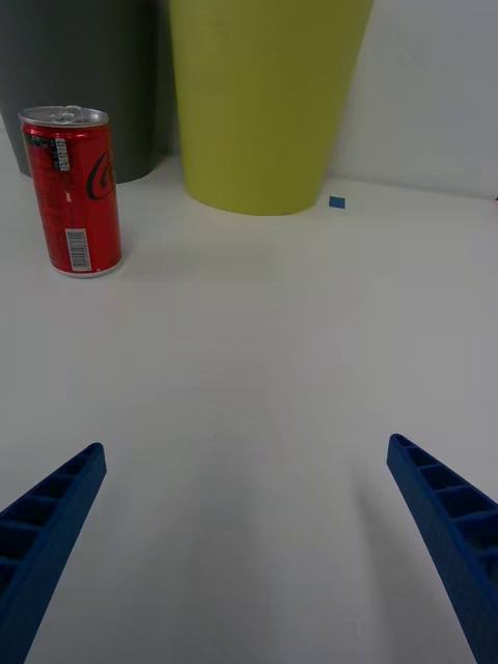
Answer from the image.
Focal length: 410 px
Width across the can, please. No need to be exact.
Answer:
5 cm, roughly.
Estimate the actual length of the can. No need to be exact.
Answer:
That's around 11 cm.
